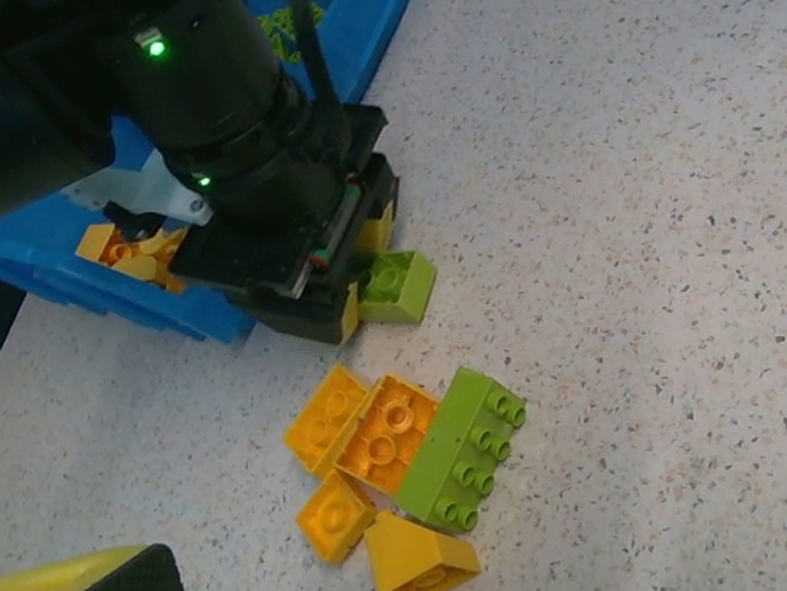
> If the gripper visits the orange lego brick @ x=340, y=512 and then comes home, is the homeward part of the trip rightward as seen from the wrist camera?
yes
> Would a rule saying the gripper must be to the left of the orange lego brick @ x=340, y=512, in the camera's view, be satisfied?
no
